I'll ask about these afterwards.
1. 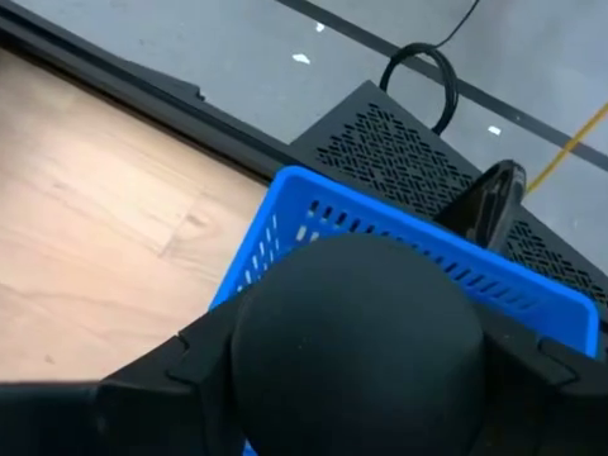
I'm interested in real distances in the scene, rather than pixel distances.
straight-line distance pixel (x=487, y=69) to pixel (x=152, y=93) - 150 centimeters.
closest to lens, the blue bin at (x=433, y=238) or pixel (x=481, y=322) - Pixel (x=481, y=322).
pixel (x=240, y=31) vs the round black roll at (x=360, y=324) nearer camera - The round black roll at (x=360, y=324).
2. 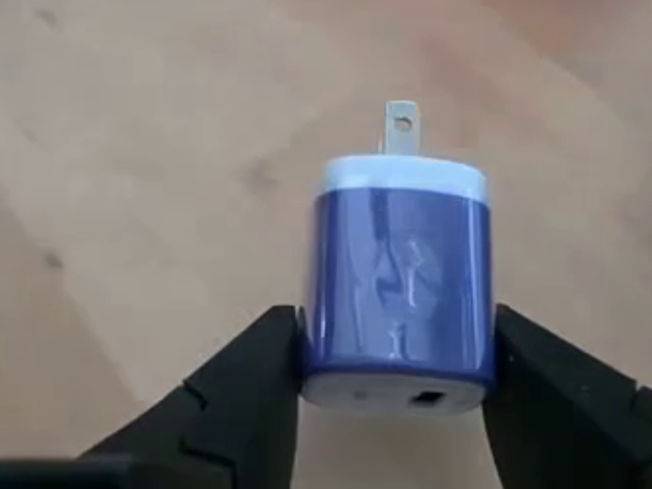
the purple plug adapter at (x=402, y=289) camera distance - 9 centimeters.
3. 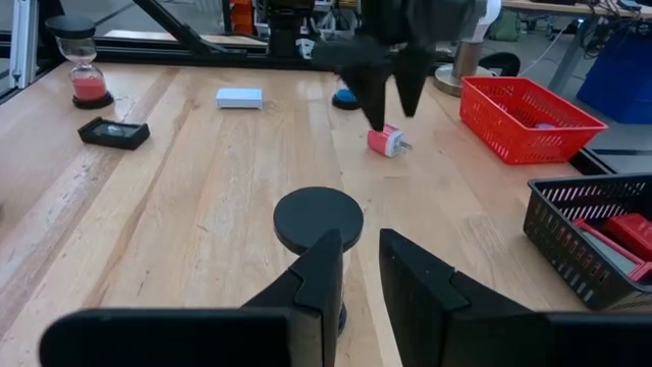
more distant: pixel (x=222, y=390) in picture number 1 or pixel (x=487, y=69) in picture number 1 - Pixel (x=487, y=69) in picture number 1.
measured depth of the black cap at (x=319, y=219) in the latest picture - 16 centimeters.
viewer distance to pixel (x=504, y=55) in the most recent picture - 61 centimeters.
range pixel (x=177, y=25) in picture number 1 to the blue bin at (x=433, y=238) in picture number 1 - 138 centimeters.
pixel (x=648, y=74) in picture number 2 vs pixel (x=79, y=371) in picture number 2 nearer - Pixel (x=79, y=371) in picture number 2.
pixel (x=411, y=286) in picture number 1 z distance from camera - 8 centimeters.
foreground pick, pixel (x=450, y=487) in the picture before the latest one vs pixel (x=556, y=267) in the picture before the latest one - Pixel (x=450, y=487) in the picture before the latest one.
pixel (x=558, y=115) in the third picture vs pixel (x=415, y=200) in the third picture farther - Pixel (x=558, y=115) in the third picture.
